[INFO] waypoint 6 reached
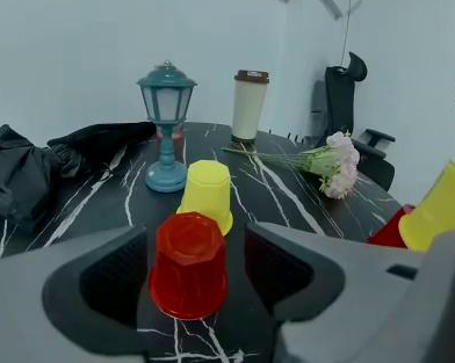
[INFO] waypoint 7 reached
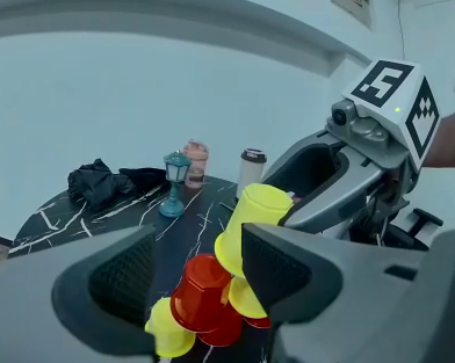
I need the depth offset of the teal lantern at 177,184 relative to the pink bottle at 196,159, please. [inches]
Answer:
approximately -5.7 inches
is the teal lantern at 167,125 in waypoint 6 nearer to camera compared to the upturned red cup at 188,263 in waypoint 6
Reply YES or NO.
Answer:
NO
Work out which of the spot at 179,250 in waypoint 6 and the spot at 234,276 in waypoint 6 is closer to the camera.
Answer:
the spot at 179,250 in waypoint 6
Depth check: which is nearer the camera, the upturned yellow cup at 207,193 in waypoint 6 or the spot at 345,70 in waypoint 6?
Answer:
the upturned yellow cup at 207,193 in waypoint 6
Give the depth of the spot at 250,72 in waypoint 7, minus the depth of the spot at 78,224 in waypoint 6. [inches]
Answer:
21.4 inches
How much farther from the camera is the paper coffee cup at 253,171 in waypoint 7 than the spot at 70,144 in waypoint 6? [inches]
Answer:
14.6 inches
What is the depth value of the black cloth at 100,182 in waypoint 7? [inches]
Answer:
approximately 17.2 inches
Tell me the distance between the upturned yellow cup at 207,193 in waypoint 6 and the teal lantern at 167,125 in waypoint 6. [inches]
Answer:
approximately 4.5 inches
